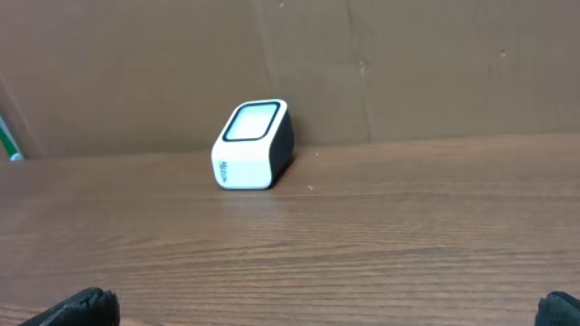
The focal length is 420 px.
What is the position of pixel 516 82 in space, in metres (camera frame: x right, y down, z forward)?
(0.299, -0.106, 0.525)

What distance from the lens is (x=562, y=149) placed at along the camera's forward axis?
19.25 inches

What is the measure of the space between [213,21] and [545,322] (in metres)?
0.653

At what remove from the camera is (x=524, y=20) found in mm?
489

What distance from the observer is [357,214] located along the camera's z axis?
471 millimetres

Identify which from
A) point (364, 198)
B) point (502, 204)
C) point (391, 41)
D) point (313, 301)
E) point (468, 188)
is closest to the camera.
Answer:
point (313, 301)

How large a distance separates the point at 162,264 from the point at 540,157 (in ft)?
1.503

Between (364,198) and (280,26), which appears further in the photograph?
(280,26)

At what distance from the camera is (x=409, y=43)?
0.558 meters

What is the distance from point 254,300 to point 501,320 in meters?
0.206

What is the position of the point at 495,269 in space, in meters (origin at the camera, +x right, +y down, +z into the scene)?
(0.175, 0.090, 0.342)

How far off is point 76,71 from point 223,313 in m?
0.641

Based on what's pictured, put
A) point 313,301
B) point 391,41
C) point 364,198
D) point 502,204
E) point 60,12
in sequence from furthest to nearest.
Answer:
point 60,12, point 391,41, point 364,198, point 502,204, point 313,301

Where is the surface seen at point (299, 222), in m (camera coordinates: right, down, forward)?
(0.012, 0.068, 0.486)

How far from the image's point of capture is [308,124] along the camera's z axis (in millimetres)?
680

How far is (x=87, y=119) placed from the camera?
87.9cm

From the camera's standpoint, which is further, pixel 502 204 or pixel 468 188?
pixel 468 188

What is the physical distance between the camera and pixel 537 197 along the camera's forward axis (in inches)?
16.36

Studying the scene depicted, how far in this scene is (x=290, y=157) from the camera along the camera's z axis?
0.639 m

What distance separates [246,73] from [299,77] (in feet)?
0.293

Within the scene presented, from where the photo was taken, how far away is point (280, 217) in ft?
1.657

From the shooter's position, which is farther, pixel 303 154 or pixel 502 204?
pixel 303 154

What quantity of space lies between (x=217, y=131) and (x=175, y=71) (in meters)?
0.122
